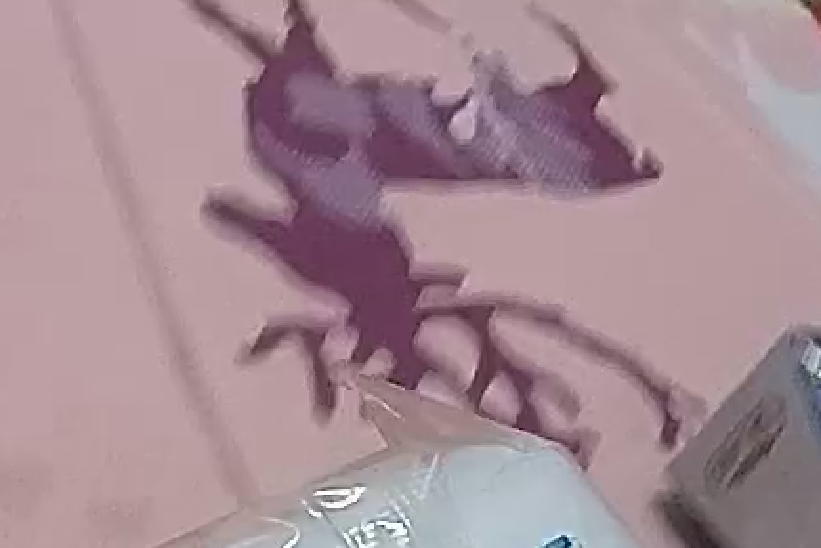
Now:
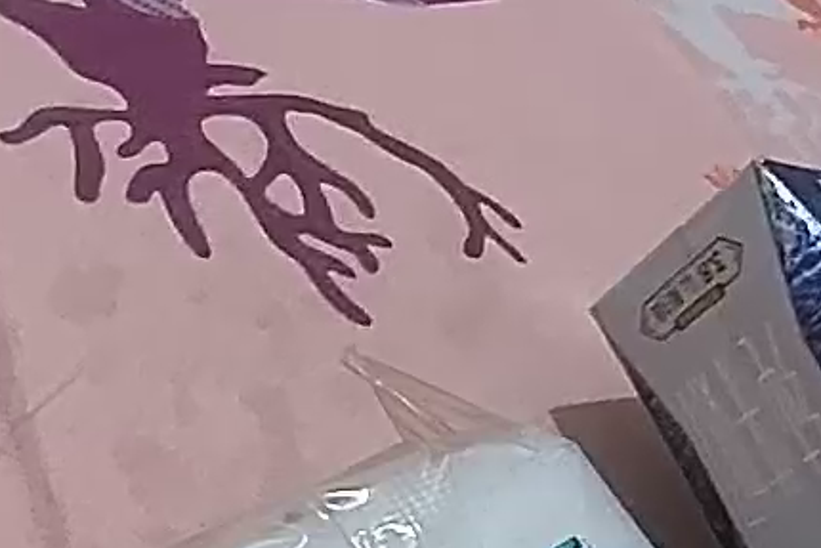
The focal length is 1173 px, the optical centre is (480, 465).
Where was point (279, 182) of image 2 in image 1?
[494, 386]
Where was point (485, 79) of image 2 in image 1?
[660, 264]
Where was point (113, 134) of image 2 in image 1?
[340, 348]
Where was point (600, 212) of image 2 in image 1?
hidden
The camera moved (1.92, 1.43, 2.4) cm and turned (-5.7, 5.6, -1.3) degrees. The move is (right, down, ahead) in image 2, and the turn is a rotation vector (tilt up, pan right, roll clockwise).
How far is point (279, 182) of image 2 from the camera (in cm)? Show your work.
Match in image 1: (494, 386)
Lens distortion: too large to triangulate
Depth ≈ 22.9 cm
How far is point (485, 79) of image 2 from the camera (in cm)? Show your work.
Match in image 1: (660, 264)
Lens distortion: too large to triangulate
Depth ≈ 29.7 cm
